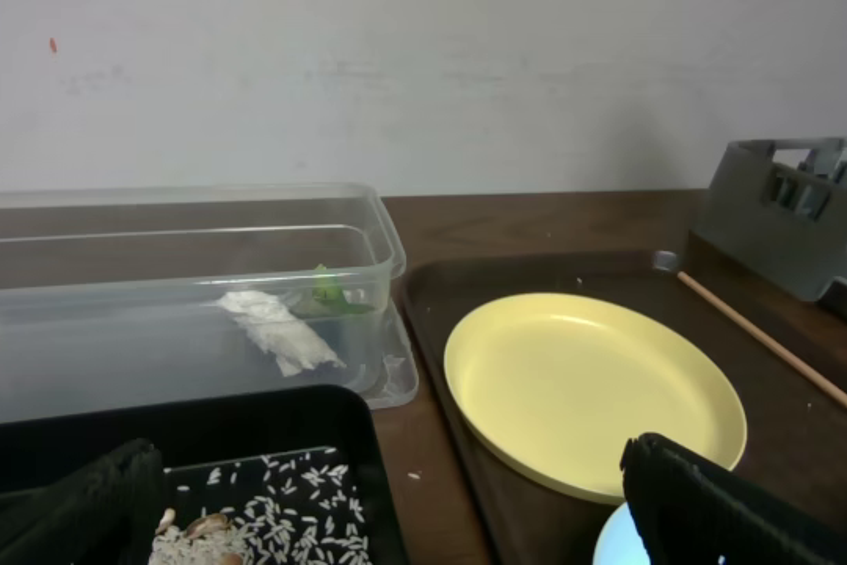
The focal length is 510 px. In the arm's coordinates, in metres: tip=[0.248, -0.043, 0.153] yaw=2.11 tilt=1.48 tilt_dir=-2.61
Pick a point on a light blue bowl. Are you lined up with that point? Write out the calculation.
Light blue bowl: at (618, 542)
Going straight down, the gripper lands: below the image
Offset right in the image ≈ 0.102 m
Offset up in the image ≈ 0.060 m
Image right, in the arm's axes = (cos(yaw), sin(yaw)) = (cos(2.11), sin(2.11)) = (-0.513, 0.858)
Image up, in the arm's axes = (-sin(yaw), cos(yaw)) = (-0.858, -0.513)
Move = offset right × image right + offset up × image up = 0.102 × (-0.513, 0.858) + 0.060 × (-0.858, -0.513) = (-0.104, 0.057) m
Target = tip + move = (0.248, -0.043) + (-0.104, 0.057) = (0.144, 0.014) m
Length of the move = √((-0.104)² + 0.057²) = 0.119 m
Lined up (within 0.02 m)? 0.119 ≥ 0.02, so no
